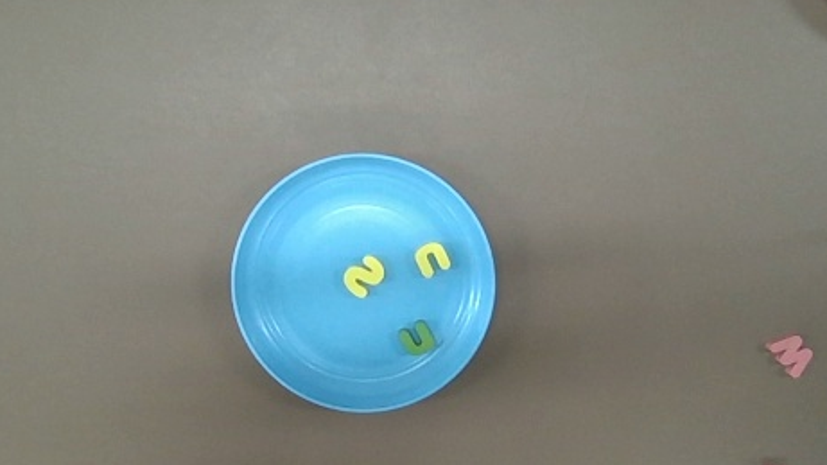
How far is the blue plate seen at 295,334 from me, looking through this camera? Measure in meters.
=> 0.543 m
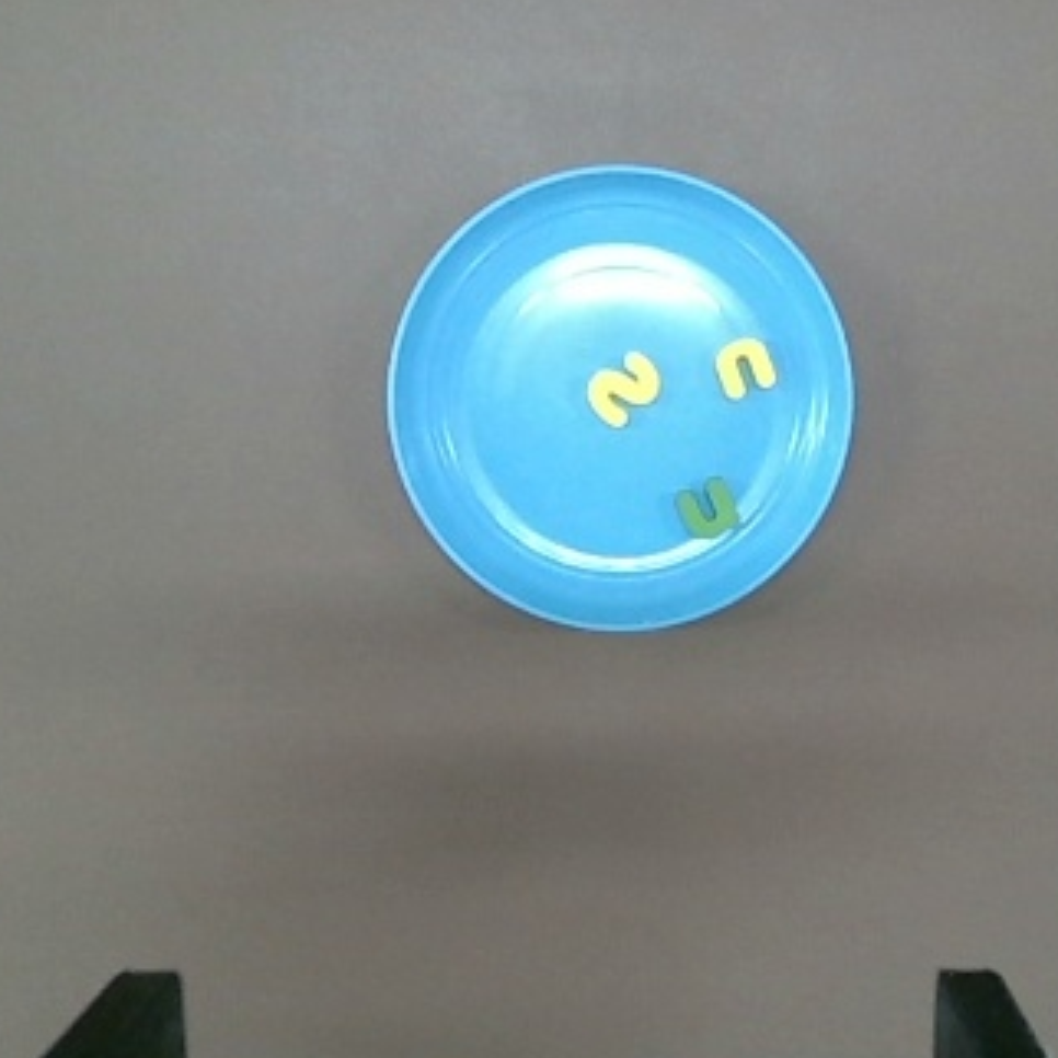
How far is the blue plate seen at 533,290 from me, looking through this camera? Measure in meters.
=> 0.550 m
